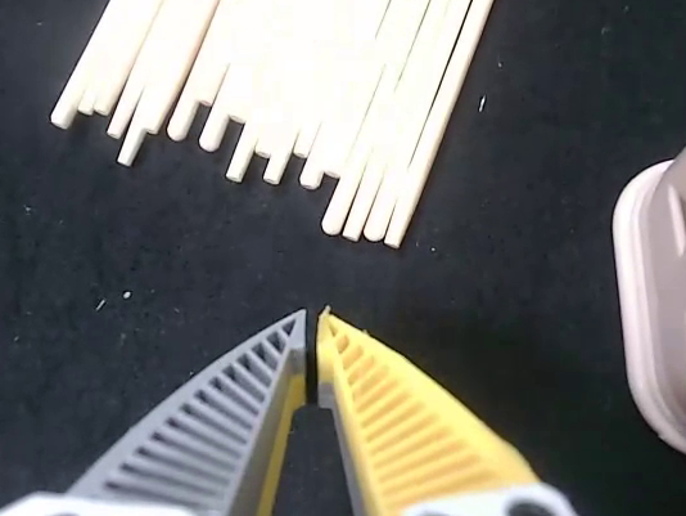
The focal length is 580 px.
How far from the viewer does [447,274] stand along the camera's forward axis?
0.153m

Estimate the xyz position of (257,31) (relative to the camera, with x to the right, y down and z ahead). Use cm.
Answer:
(-2.6, -6.8, 17.4)

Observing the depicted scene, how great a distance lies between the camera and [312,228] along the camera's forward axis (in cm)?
16.0

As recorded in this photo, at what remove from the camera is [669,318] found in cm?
12.6

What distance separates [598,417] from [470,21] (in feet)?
0.366

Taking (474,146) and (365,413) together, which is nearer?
(365,413)

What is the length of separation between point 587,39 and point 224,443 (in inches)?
5.68

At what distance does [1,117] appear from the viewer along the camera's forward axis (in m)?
0.180

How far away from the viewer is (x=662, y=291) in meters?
0.130

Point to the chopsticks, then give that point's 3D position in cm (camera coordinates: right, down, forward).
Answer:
(305, 54), at (-1.1, -6.0, 17.0)

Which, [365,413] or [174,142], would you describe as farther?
[174,142]

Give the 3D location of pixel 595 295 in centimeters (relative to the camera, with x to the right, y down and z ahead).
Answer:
(6.3, 0.9, 14.8)

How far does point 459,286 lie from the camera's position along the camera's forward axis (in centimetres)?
15.2

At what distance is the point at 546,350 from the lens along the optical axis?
5.76 inches

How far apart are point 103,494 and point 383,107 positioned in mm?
119

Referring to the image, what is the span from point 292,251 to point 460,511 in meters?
0.094

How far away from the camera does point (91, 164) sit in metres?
0.173
